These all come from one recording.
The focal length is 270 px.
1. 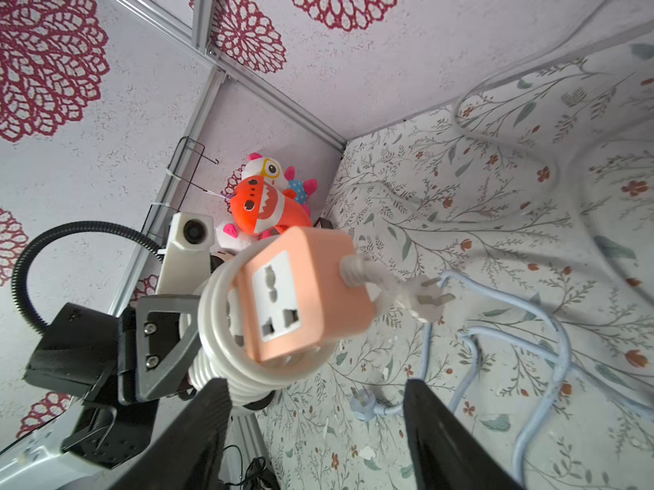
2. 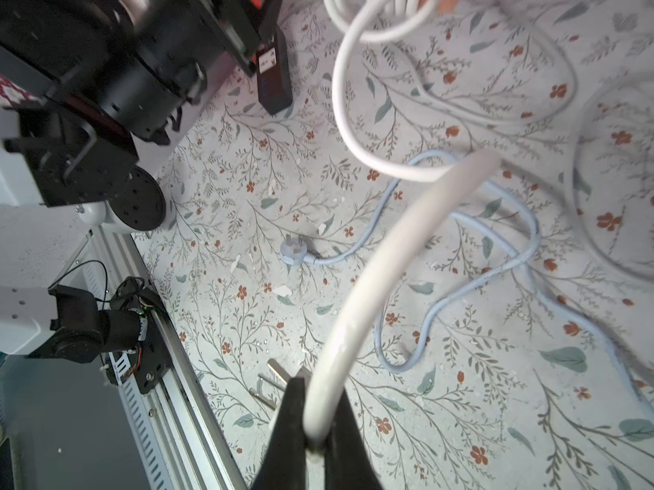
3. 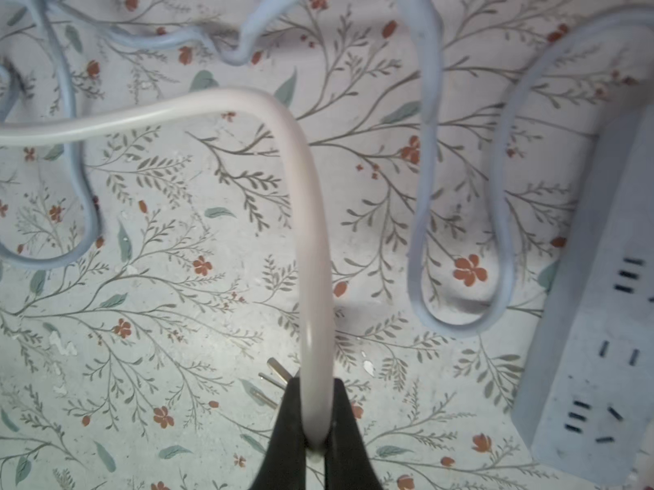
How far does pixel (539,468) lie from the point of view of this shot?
Around 17.8 cm.
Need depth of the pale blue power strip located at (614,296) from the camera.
Around 13.8 cm.
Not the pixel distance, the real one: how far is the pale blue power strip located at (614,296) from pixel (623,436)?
Around 6.6 cm.
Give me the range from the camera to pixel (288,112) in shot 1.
Around 74.1 cm.
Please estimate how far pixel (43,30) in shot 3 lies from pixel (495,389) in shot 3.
Around 38.1 cm.
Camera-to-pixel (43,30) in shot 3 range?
Around 18.3 cm.
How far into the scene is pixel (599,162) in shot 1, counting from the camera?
Around 27.9 cm.
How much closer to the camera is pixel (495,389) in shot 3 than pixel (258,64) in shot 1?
45.6 cm.
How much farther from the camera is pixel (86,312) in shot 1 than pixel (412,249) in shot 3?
6.8 cm.
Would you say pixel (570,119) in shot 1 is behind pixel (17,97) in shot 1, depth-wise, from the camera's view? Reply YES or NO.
NO.
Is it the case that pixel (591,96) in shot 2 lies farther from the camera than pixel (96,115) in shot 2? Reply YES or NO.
YES.
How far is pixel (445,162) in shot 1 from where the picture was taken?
Around 44.4 cm.
